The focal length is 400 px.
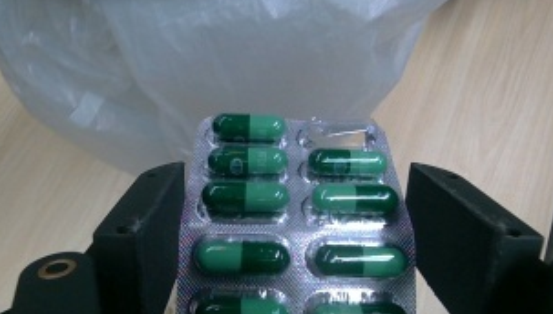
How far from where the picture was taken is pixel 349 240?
0.272ft

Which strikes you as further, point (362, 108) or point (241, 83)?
point (362, 108)

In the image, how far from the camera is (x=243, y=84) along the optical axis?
15.9 centimetres

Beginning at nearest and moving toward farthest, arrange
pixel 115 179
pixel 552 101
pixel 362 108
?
pixel 362 108 < pixel 115 179 < pixel 552 101

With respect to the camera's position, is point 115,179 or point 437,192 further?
point 115,179

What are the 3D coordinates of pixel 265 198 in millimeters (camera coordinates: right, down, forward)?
(-2, 9, 84)

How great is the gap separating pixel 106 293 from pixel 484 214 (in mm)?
69

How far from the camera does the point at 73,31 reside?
150 millimetres

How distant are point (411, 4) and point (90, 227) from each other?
313 millimetres

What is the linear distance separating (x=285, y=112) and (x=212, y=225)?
9.7 cm

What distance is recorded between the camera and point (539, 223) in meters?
0.35

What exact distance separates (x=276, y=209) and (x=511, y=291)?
0.149 feet

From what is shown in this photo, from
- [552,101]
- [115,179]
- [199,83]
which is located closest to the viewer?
[199,83]

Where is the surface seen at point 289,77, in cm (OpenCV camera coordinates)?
(0.5, -3.2, 16.0)

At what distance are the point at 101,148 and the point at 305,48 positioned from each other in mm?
125

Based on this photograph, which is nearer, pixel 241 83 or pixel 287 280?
pixel 287 280

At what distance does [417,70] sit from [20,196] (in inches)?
15.86

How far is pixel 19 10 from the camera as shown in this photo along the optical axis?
0.479 feet

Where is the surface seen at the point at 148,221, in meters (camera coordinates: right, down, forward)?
(-0.023, 0.012, 0.070)

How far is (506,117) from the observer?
38.6cm

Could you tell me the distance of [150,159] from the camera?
0.21 metres

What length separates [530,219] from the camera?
0.35m

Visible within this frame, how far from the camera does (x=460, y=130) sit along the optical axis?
38.1cm
